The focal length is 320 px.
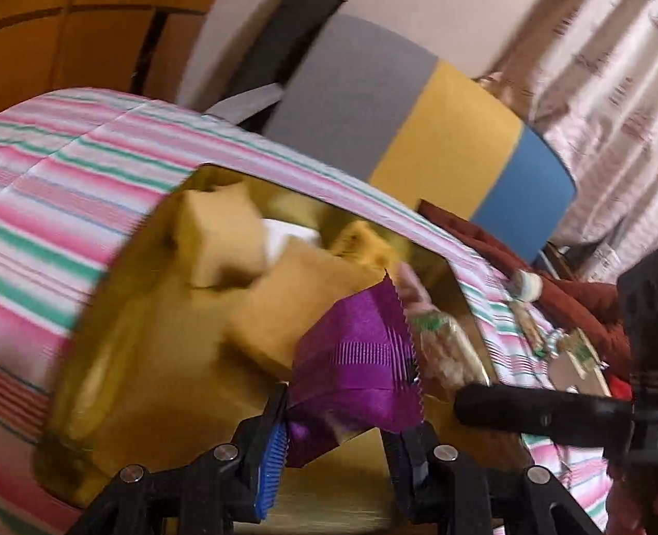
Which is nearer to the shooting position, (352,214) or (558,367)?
(352,214)

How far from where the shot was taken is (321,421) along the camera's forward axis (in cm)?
9.0

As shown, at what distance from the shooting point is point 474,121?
90.6cm

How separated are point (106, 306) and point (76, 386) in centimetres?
4.6

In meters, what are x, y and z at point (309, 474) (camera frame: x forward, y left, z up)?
(0.155, 0.012, -0.118)

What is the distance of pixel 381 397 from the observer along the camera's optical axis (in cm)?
8.3

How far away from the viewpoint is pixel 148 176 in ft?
0.95

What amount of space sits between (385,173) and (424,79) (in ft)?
1.16

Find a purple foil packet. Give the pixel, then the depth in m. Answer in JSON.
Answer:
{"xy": [357, 365], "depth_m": 0.090}

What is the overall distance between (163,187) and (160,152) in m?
0.08

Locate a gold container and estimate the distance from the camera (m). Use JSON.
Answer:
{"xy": [83, 402], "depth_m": 0.112}

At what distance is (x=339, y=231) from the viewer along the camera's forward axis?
0.31m

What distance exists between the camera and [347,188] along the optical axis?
1.536 feet

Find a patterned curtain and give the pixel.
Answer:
(652, 80)

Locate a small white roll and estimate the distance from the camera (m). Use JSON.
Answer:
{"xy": [524, 285], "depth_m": 0.490}

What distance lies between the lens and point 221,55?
1.05m

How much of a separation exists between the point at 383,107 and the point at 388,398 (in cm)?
99.6

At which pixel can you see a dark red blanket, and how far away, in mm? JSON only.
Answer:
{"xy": [564, 297], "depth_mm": 530}

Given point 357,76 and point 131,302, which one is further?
point 357,76

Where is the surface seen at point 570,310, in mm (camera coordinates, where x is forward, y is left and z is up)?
(520, -505, -73)

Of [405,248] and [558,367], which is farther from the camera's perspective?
[558,367]

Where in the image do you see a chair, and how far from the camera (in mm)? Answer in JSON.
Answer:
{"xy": [423, 136], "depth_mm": 934}

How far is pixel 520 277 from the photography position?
49.9cm
